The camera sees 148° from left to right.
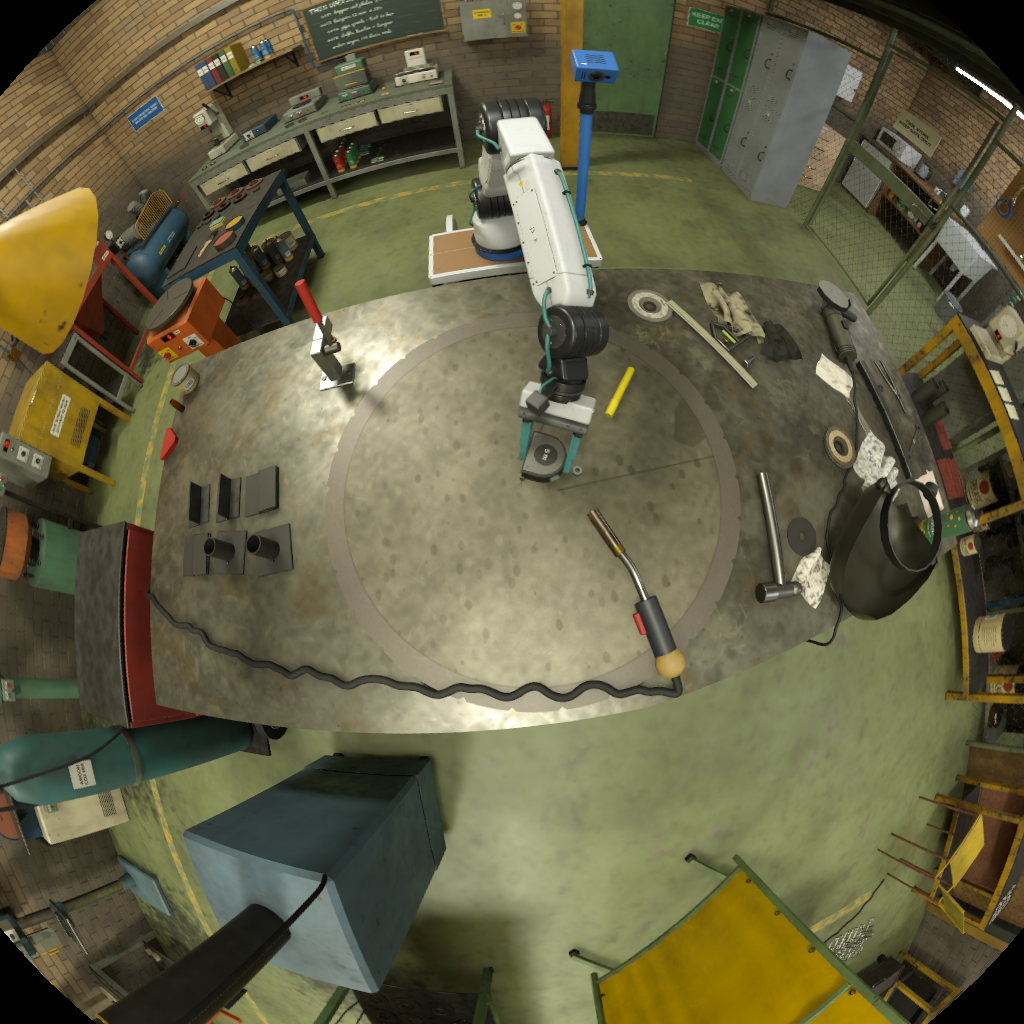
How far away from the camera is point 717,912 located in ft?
2.918

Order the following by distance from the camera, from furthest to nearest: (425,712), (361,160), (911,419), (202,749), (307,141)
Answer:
(361,160), (307,141), (202,749), (911,419), (425,712)

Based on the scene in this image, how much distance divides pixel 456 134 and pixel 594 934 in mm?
5250

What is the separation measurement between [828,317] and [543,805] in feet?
6.601

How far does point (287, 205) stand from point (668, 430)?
4.208 m

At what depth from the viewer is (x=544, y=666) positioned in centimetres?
64.7

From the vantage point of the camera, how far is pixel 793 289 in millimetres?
869

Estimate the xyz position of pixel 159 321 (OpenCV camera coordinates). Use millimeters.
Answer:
(-1539, -832, 1104)

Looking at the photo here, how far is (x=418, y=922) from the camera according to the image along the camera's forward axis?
1148 mm

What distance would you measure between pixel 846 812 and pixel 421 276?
395.2 cm

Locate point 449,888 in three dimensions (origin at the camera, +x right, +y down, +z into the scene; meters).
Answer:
(-0.284, 1.713, 1.215)

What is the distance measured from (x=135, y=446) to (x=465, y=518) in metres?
2.999

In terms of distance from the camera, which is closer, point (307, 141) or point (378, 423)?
point (378, 423)

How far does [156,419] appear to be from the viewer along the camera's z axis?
2.002 meters

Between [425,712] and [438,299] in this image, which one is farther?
[438,299]

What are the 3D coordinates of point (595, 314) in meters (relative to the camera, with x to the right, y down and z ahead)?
(0.118, -0.279, 0.506)

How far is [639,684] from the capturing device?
636 mm

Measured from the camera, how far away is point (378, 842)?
2.453ft

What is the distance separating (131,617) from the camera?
78.9 centimetres

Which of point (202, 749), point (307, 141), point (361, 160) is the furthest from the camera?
point (361, 160)

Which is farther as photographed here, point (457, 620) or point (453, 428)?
point (453, 428)

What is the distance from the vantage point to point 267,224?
8.352ft

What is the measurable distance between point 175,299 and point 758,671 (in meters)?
3.067
